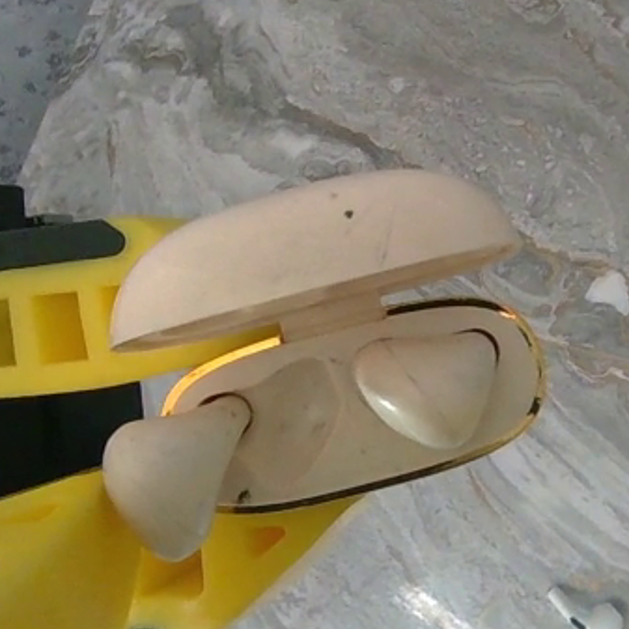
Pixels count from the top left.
A speaker who always confuses left and right asks for 'the right one' of the lid and the spare earbud @ (594, 616) in this picture. Which do they actually want, the spare earbud @ (594, 616) or the lid?
Answer:
the lid
Told to pick the object farther right in the photo, which should the robot choose: the spare earbud @ (594, 616) or the lid?
Answer:
the spare earbud
